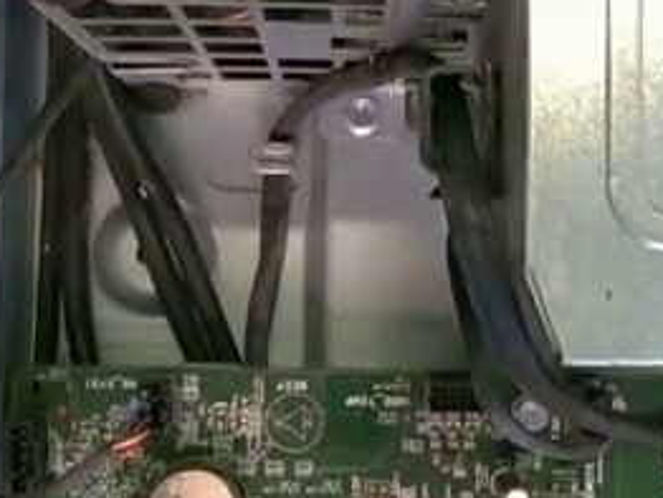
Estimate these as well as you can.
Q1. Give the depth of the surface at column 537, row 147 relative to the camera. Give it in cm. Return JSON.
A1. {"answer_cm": 13.4}

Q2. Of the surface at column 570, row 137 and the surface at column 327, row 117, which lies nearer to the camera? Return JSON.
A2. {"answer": "surface at column 570, row 137"}

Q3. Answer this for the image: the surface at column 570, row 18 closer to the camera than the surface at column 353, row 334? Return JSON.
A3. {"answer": true}

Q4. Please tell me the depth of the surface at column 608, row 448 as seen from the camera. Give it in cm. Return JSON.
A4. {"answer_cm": 21.4}

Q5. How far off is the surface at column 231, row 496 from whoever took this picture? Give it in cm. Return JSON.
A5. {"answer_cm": 20.8}

